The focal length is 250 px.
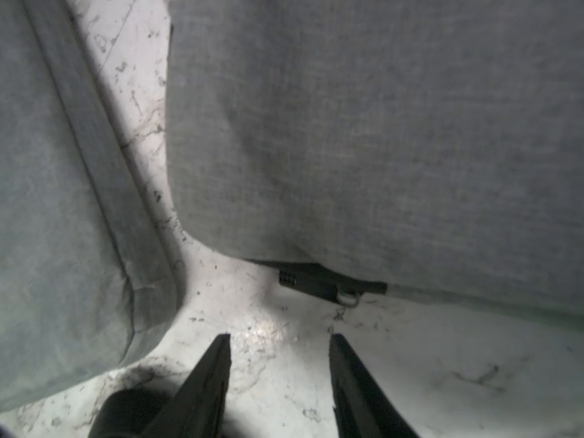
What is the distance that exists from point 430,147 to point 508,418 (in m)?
0.10

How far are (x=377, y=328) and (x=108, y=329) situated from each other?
0.380 feet

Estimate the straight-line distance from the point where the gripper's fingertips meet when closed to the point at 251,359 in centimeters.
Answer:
3.5

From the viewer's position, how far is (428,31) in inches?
2.86

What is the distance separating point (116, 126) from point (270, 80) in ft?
0.33

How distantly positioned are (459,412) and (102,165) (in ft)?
0.59

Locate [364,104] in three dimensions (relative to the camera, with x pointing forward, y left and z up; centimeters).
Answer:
(7.9, -2.3, 3.4)

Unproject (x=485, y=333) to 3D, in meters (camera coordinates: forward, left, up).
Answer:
(0.094, -0.072, -0.040)

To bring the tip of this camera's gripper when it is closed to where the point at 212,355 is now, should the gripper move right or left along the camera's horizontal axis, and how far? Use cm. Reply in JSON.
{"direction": "left", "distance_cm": 2.4}

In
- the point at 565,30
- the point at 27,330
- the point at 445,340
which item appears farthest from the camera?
the point at 27,330

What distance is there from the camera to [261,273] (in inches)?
4.59

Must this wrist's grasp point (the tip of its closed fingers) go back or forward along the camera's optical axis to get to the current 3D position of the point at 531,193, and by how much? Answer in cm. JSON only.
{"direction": "back", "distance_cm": 2.6}

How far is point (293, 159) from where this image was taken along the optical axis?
0.273 feet

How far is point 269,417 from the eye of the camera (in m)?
0.12

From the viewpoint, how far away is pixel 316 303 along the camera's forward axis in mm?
111

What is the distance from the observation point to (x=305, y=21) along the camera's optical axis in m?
0.08

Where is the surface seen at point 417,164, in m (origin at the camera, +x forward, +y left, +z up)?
(0.076, -0.038, 0.016)

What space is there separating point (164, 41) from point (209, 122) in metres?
0.08

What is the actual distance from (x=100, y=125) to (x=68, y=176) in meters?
0.03

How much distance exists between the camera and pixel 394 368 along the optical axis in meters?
0.10

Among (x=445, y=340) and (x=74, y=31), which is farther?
(x=74, y=31)

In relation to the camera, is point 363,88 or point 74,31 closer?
point 363,88

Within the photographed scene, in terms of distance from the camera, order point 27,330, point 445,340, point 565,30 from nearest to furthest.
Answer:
1. point 565,30
2. point 445,340
3. point 27,330

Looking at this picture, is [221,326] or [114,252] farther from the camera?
[221,326]

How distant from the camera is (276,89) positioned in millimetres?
80

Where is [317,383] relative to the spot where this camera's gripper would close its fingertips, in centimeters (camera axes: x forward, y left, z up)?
(1.7, -1.4, -2.0)

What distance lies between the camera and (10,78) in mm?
108
